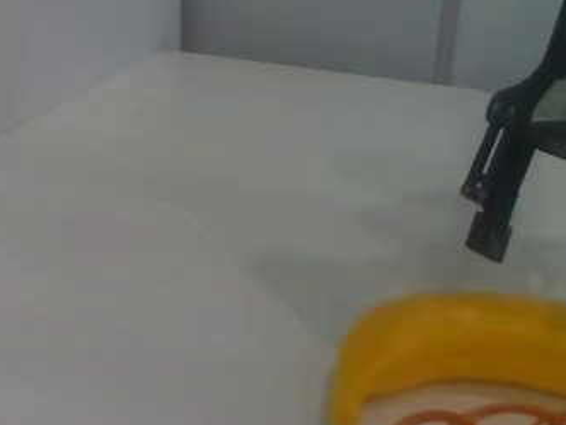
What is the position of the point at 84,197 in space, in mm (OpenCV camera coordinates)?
(-122, -9, 631)

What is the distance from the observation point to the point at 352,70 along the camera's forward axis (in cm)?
96.0

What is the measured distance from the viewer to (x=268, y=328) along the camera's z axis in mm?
497

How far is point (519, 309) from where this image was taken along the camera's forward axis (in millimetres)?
465

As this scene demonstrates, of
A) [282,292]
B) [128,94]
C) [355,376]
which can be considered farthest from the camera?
[128,94]

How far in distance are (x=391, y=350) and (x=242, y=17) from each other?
0.59m

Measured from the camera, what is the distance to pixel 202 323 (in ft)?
1.64

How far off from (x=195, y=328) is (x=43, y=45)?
33.9 cm

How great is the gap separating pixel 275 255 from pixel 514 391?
0.520 feet

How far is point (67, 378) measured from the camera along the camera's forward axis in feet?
1.47

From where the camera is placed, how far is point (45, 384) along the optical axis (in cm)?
44.4

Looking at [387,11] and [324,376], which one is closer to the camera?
[324,376]

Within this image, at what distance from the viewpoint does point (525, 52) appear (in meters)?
0.91

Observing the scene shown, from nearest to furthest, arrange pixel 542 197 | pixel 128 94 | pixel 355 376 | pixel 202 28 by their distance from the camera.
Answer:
pixel 355 376 < pixel 542 197 < pixel 128 94 < pixel 202 28

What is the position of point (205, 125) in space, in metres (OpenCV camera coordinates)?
(-0.057, -0.064, 0.764)

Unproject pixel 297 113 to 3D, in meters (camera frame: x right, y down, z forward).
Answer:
(0.011, -0.076, 0.796)

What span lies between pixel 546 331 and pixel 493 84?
0.50 m

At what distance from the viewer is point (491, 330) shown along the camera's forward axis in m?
0.46

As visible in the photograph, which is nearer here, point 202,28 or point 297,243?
point 297,243

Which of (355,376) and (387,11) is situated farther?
(387,11)

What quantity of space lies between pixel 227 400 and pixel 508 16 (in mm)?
562

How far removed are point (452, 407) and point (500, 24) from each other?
53.0 centimetres

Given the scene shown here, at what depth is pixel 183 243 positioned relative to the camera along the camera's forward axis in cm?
57.9
